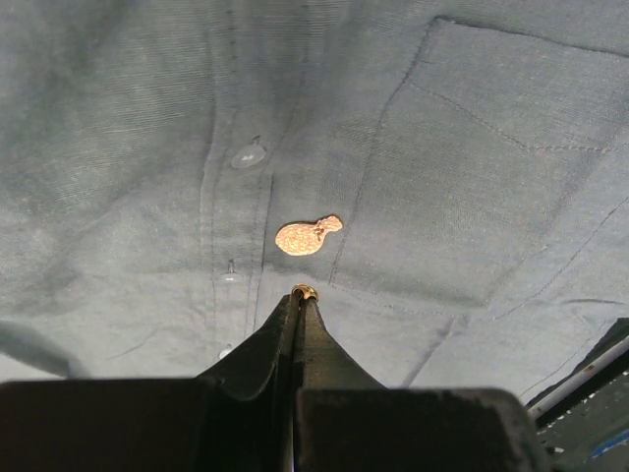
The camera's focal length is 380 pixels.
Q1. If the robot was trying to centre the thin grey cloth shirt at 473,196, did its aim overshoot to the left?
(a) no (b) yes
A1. b

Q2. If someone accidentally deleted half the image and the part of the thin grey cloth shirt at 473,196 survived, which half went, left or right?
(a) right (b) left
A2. b

